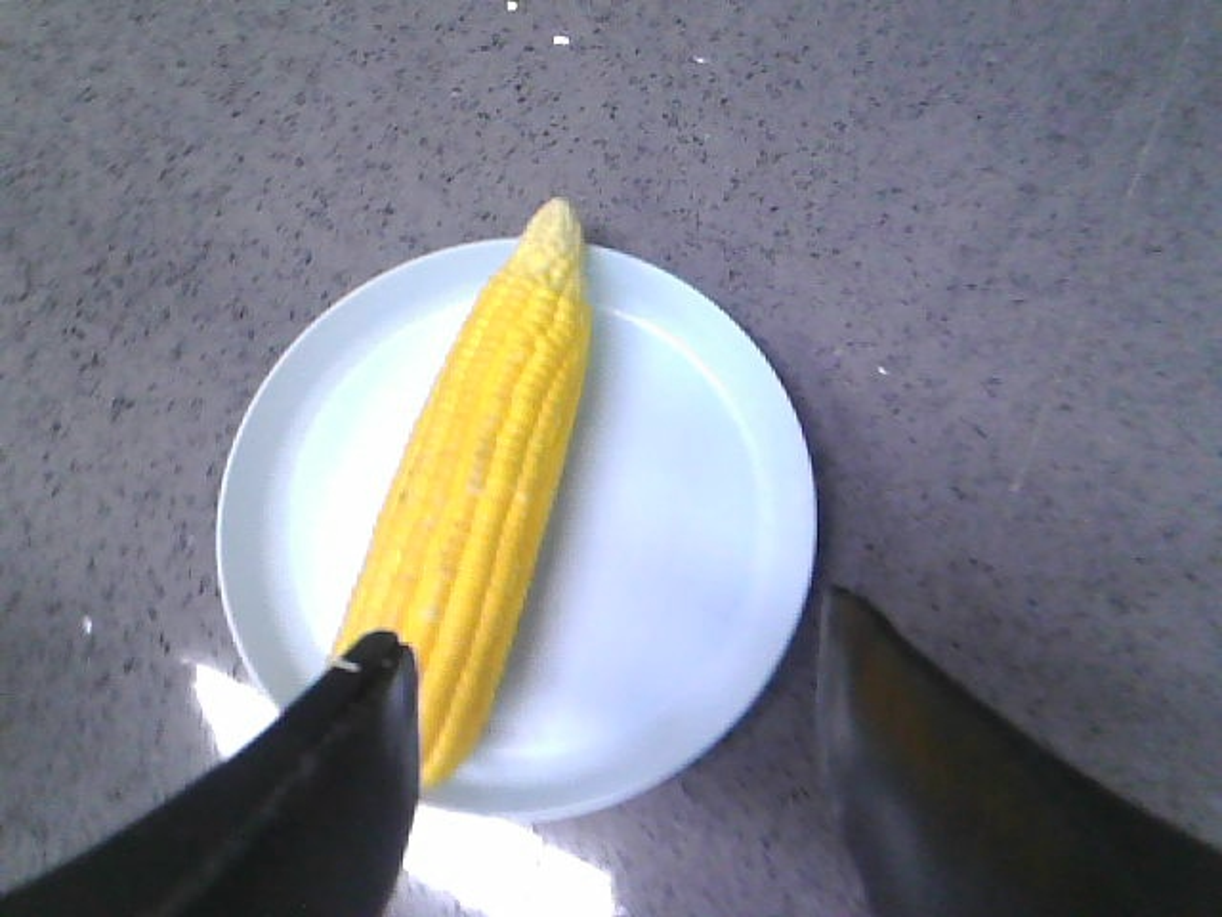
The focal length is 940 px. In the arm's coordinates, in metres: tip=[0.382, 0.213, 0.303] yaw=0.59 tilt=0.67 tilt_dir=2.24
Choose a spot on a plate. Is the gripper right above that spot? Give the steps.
Plate: pixel (673, 581)
Spot straight below the gripper: (664, 718)
Error right in the image ≈ 0.004 m
Error up in the image ≈ 0.040 m
Image right, in the arm's axes = (cos(yaw), sin(yaw)) = (cos(0.59), sin(0.59)) = (0.831, 0.556)
Image up, in the arm's axes = (-sin(yaw), cos(yaw)) = (-0.556, 0.831)
Move = error right * image right + error up * image up = 0.004 * (0.831, 0.556) + 0.040 * (-0.556, 0.831) = (-0.019, 0.035) m
Target = tip + move = (0.382, 0.213) + (-0.019, 0.035) = (0.363, 0.248) m
Distance to move = sqrt((-0.019)^2 + 0.035^2) = 0.040 m
Lined up (within 0.02 m)? 0.040 >= 0.02, so no
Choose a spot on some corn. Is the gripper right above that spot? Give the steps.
Corn: pixel (447, 572)
Spot straight below the gripper: (664, 718)
Error right in the image ≈ -0.056 m
Error up in the image ≈ 0.037 m
Image right, in the arm's axes = (cos(yaw), sin(yaw)) = (cos(0.59), sin(0.59)) = (0.831, 0.556)
Image up, in the arm's axes = (-sin(yaw), cos(yaw)) = (-0.556, 0.831)
Move = error right * image right + error up * image up = -0.056 * (0.831, 0.556) + 0.037 * (-0.556, 0.831) = (-0.067, 0.000) m
Target = tip + move = (0.382, 0.213) + (-0.067, 0.000) = (0.315, 0.213) m
Distance to move = sqrt((-0.067)^2 + 0.000^2) = 0.067 m
Lined up (within 0.02 m)? 0.067 >= 0.02, so no
